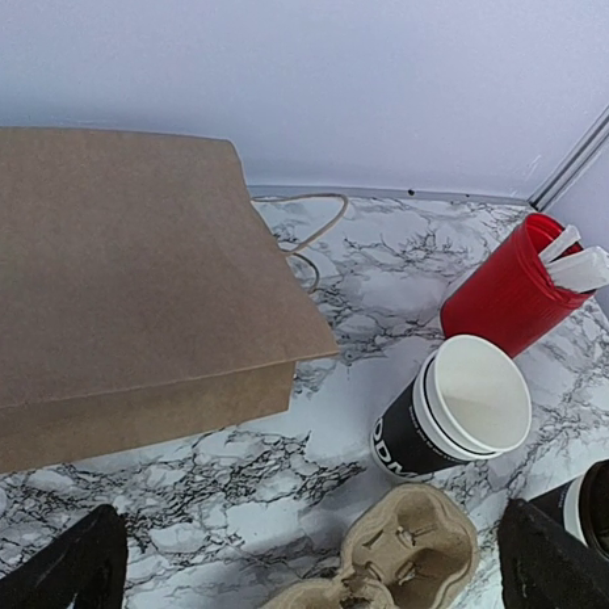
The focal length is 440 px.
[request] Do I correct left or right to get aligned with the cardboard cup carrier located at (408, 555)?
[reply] right
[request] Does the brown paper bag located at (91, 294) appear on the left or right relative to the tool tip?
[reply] left
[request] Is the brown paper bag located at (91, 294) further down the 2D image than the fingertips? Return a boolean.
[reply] False
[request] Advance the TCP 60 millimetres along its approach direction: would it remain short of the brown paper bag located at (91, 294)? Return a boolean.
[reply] True
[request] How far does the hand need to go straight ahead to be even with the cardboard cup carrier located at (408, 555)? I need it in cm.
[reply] 14.3
